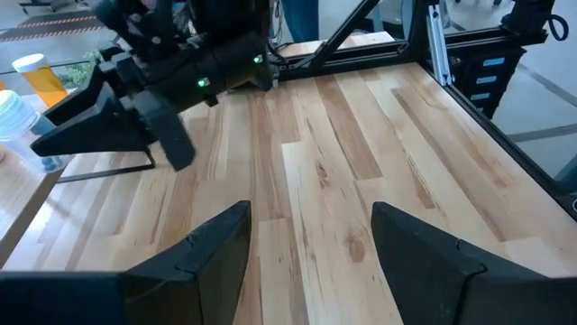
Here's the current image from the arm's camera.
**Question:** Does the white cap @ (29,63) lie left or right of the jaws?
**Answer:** left

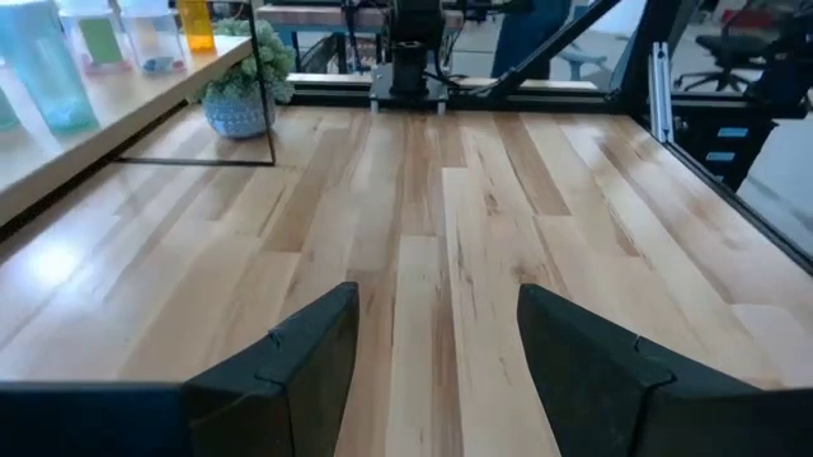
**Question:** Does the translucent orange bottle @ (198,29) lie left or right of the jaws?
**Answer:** left

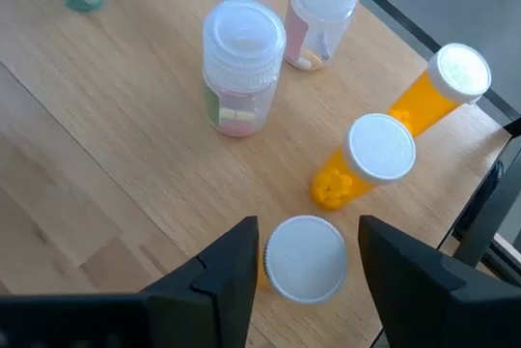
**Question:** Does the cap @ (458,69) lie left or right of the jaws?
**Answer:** right

